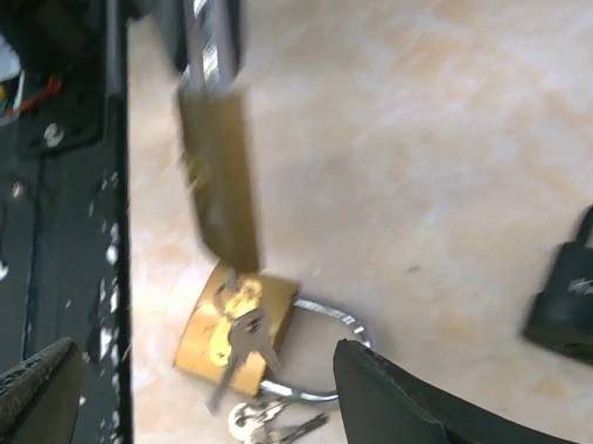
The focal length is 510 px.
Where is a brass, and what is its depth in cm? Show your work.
Position in the image: (213, 120)
Edges: (208, 93), (228, 265)
Apparent span = sqrt((228 - 208)**2 + (265 - 93)**2) = 173 px
Actual span ~ 4.7 cm
Distance from the camera = focal length * actual span / apparent span = 510 * 4.7 / 173 = 13.9 cm
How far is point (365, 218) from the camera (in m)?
0.294
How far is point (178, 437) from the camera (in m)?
0.270
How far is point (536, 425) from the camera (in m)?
0.227
